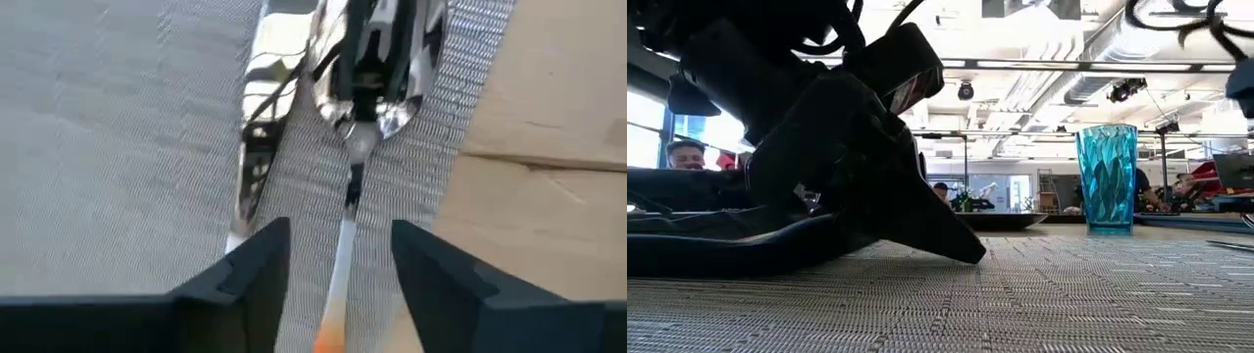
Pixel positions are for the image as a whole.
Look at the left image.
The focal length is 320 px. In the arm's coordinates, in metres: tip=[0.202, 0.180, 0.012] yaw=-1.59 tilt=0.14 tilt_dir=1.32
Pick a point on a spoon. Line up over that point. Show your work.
Spoon: at (367, 59)
Where the gripper would land: (346, 197)
Gap right in the image ≈ 0.005 m
Gap up in the image ≈ 0.056 m
Image right, in the arm's axes = (cos(yaw), sin(yaw)) = (cos(-1.59), sin(-1.59)) = (-0.019, -1.000)
Image up, in the arm's axes = (-sin(yaw), cos(yaw)) = (1.000, -0.019)
Move = gap right · image right + gap up · image up = 0.005 · (-0.019, -1.000) + 0.056 · (1.000, -0.019) = (0.056, -0.006) m
New position = tip + move = (0.202, 0.180) + (0.056, -0.006) = (0.258, 0.174) m
Distance to move = √(0.056² + (-0.006)²) = 0.056 m
Lined up before moving (within 0.02 m)? 0.056 ≥ 0.02, so no
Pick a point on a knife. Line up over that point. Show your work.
Knife: at (260, 129)
Where the gripper would land: (346, 197)
Gap right in the image ≈ -0.037 m
Gap up in the image ≈ 0.029 m
Image right, in the arm's axes = (cos(yaw), sin(yaw)) = (cos(-1.59), sin(-1.59)) = (-0.019, -1.000)
Image up, in the arm's axes = (-sin(yaw), cos(yaw)) = (1.000, -0.019)
Move = gap right · image right + gap up · image up = -0.037 · (-0.019, -1.000) + 0.029 · (1.000, -0.019) = (0.030, 0.036) m
New position = tip + move = (0.202, 0.180) + (0.030, 0.036) = (0.232, 0.216) m
Distance to move = √(0.030² + 0.036²) = 0.047 m
Lined up before moving (within 0.02 m)? 0.047 ≥ 0.02, so no
